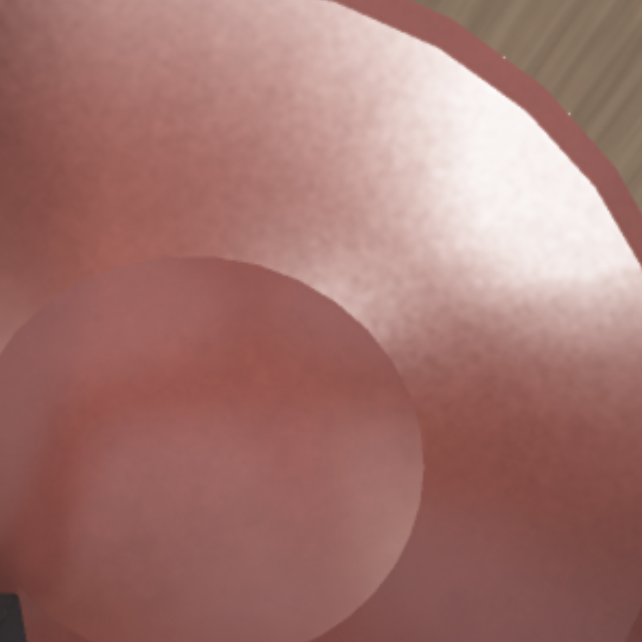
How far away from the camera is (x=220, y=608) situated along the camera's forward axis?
3.76 inches

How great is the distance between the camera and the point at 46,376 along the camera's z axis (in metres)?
0.08

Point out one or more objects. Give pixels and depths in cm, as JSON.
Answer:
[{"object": "plate", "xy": [178, 404], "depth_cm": 8.8}]

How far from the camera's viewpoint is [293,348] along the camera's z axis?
0.293ft

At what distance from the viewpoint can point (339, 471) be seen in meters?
0.09

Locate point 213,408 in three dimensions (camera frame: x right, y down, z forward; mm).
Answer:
(-19, 16, 89)

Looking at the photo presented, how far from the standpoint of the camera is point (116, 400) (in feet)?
0.28

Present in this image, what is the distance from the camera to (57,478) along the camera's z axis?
8.6 cm

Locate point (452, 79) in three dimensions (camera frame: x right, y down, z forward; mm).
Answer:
(14, -26, 67)

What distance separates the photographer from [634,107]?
9.5 cm

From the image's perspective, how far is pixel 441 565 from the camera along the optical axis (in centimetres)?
9.7
